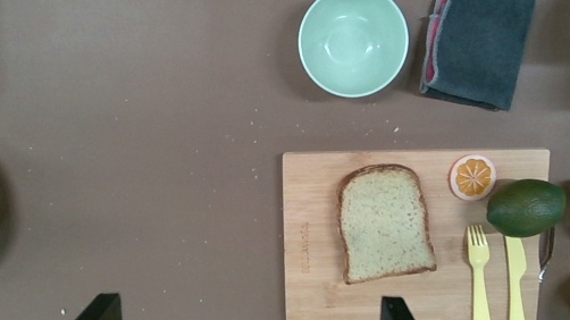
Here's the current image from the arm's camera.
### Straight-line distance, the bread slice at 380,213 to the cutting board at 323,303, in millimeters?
~147 millimeters

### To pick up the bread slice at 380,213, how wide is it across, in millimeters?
~107 millimeters

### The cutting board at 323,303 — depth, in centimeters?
~57.0 centimeters

